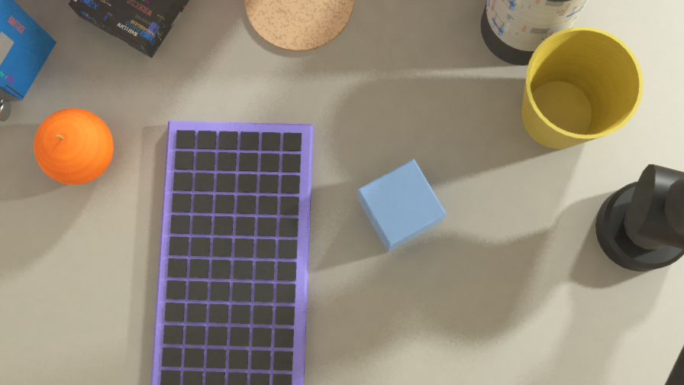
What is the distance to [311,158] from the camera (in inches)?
30.26

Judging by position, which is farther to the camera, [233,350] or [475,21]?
[475,21]

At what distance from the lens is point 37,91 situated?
79.9 centimetres

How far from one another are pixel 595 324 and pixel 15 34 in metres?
0.552

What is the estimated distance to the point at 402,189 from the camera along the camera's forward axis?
2.360 feet

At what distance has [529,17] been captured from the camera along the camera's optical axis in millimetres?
682

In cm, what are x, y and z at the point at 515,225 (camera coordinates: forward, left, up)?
(76.6, -15.3, -2.9)

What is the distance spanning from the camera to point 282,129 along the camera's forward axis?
30.40 inches

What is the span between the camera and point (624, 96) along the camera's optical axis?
71.1cm

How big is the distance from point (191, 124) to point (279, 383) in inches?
9.45

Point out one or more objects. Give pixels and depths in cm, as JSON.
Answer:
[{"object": "block", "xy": [401, 205], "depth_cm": 71.7}, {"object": "cup", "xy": [580, 87], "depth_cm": 77.8}, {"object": "keyboard", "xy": [233, 254], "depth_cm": 75.4}]

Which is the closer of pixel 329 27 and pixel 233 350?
pixel 233 350

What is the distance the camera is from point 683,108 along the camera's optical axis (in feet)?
2.558

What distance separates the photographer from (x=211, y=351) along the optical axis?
0.738 meters

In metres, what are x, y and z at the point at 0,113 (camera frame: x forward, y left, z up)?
(0.768, 0.302, 0.070)

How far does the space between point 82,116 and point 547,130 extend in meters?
0.389

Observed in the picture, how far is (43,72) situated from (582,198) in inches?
19.76
